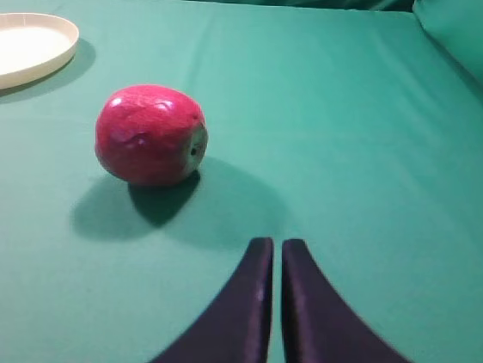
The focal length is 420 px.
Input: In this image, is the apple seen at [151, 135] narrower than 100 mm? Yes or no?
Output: yes
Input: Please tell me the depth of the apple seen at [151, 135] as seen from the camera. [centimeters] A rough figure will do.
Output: Roughly 29 cm.
